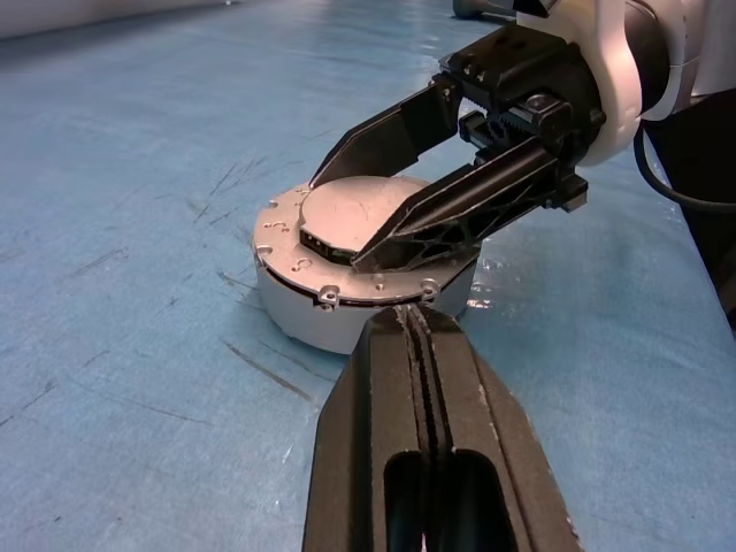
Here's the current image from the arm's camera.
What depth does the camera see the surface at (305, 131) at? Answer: approx. 35.2 centimeters
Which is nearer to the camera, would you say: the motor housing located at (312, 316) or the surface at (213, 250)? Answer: the motor housing located at (312, 316)
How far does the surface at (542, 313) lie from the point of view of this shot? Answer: approx. 20.8 centimeters
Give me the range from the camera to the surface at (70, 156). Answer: approx. 29.6 centimeters
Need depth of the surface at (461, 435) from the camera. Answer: approx. 6.3 centimeters
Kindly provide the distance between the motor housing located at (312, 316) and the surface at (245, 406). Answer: approx. 3.9 centimeters
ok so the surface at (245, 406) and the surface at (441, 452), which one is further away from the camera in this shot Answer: the surface at (245, 406)
